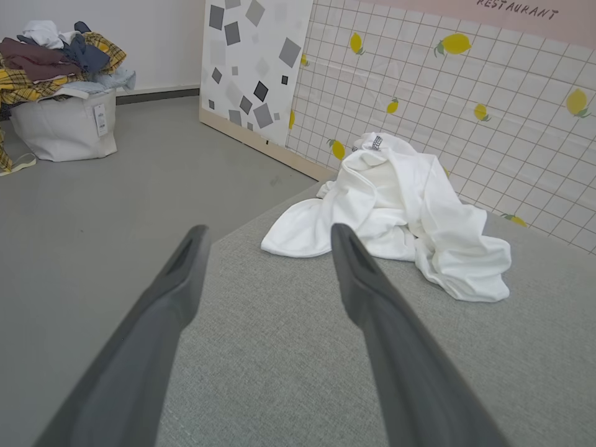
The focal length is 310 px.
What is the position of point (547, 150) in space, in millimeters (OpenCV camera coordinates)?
(628, -185, 816)

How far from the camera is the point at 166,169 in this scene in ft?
3.643

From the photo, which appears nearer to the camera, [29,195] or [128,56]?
[29,195]

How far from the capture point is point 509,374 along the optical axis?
0.821ft

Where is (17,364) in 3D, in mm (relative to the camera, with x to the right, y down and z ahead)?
(-511, 261, 481)

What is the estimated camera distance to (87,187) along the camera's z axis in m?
0.924

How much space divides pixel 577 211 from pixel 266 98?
1.037 meters

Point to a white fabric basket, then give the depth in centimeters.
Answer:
(63, 127), 92.7 centimeters

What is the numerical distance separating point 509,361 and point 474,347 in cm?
2.7

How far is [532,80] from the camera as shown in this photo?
0.775 meters

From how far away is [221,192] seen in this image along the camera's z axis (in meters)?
1.044

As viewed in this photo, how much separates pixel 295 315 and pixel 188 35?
6.208 feet

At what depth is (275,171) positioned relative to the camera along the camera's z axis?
49.08 inches

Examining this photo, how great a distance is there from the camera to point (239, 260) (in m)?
0.303

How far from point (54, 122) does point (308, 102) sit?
2.951 feet

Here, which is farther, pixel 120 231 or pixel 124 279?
pixel 120 231

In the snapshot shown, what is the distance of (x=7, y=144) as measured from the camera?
1015 millimetres

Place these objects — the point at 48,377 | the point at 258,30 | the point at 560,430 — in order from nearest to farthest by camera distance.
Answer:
the point at 560,430
the point at 48,377
the point at 258,30

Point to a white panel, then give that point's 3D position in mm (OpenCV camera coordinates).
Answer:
(252, 63), at (-180, -650, 1175)
